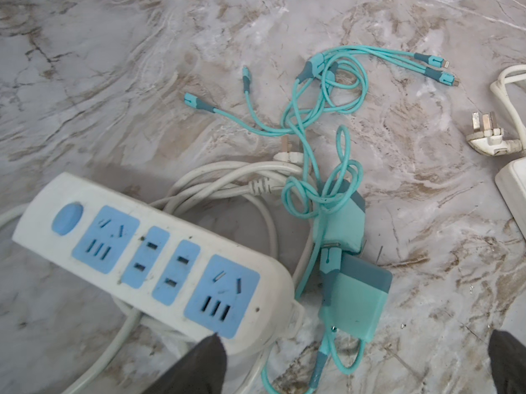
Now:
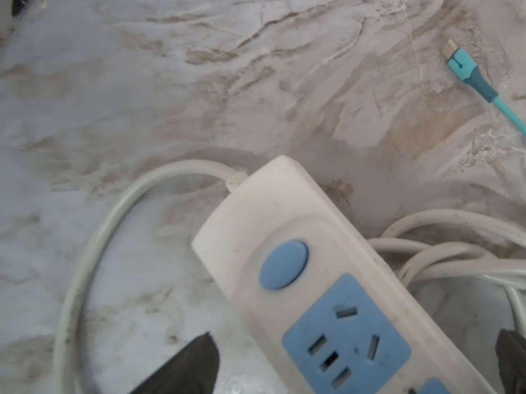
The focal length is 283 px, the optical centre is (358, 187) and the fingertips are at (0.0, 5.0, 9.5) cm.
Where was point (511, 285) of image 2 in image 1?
[242, 193]
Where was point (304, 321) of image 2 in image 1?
[83, 238]
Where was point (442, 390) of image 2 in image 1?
[157, 229]
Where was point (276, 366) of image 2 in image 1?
[69, 266]
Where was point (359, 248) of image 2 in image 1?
[108, 193]
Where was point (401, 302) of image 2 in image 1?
[132, 205]
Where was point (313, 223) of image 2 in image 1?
[83, 192]
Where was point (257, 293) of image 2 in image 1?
[56, 239]
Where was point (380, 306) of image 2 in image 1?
[122, 210]
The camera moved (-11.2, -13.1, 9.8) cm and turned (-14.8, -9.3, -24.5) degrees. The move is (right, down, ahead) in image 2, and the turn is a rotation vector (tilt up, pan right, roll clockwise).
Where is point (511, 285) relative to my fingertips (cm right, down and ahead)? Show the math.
Same point in image 1: (242, 193)
Lens distortion: small
Without the rotation = (242, 193) rotated by (14.8, 9.3, 24.5) degrees = (311, 83)
Parallax in y = 83 − 285 = -202 px
Pixels from centre = 83 − 187 = -104 px
Depth = (focal length × move down − pixels from centre × move ahead) ÷ parallax = (283 × (-13.1) − (-104) × 9.8) ÷ (-202) = (-3707.3 − (-1019.2)) ÷ (-202) = -2688.1 ÷ (-202) = 13.3 cm
Right of the camera ≈ 7.2 cm
Down from the camera ≈ 4.3 cm
From the fingertips = (right, down, depth) − fingertips = (7.2, 4.3, 13.3) − (0.0, 5.0, 9.5) = (7.2, -0.7, 3.8) cm
Is that point where the fingertips would close? no
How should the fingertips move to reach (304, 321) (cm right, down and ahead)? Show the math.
Same point in image 1: (83, 238)
Lens distortion: small
Without the rotation = (83, 238) rotated by (14.8, 9.3, 24.5) degrees = (170, 66)
Parallax in y = 66 − 321 = -255 px
Pixels from centre = 66 − 187 = -121 px
Depth = (focal length × move down − pixels from centre × move ahead) ÷ parallax = (283 × (-13.1) − (-121) × 9.8) ÷ (-255) = (-3707.3 − (-1185.8)) ÷ (-255) = -2521.5 ÷ (-255) = 9.9 cm
Right of the camera ≈ -1.9 cm
Down from the camera ≈ 4.4 cm
From the fingertips = (right, down, depth) − fingertips = (-1.9, 4.4, 9.9) − (0.0, 5.0, 9.5) = (-1.9, -0.6, 0.4) cm
Is that point where the fingertips would close? maybe
